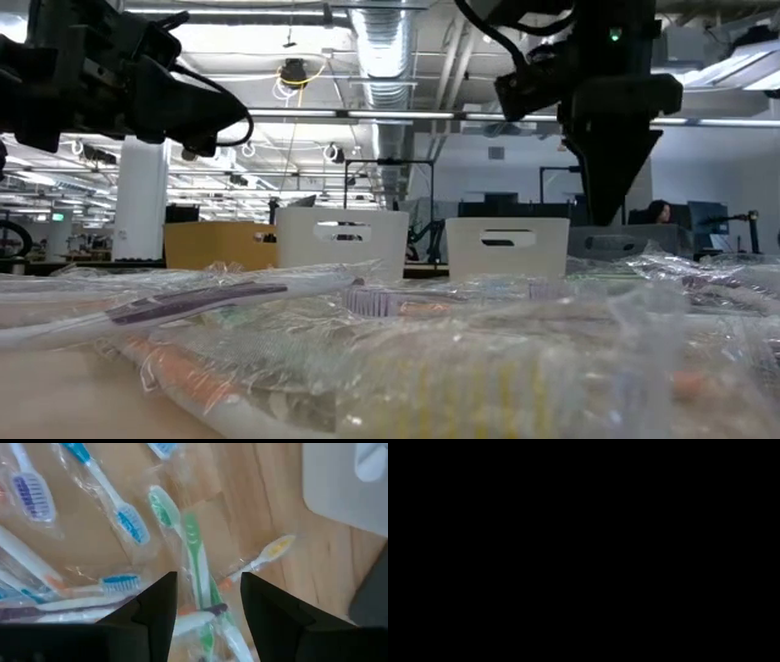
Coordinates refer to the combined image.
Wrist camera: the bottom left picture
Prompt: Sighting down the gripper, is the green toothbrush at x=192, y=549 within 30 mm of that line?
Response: yes

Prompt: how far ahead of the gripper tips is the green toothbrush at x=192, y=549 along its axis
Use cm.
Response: about 6.3 cm

